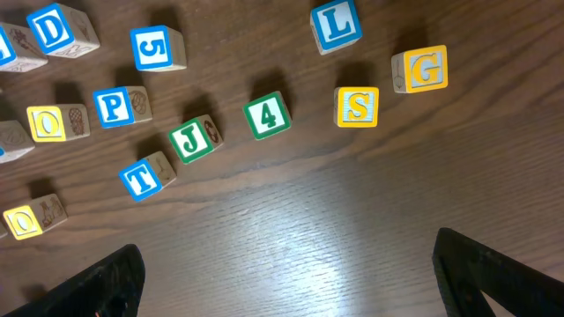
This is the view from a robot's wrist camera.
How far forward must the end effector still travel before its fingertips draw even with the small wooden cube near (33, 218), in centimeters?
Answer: 13.9
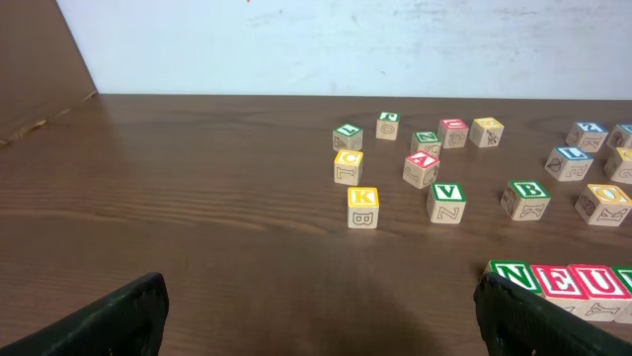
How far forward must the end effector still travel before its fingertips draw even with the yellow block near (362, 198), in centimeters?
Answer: 20.9
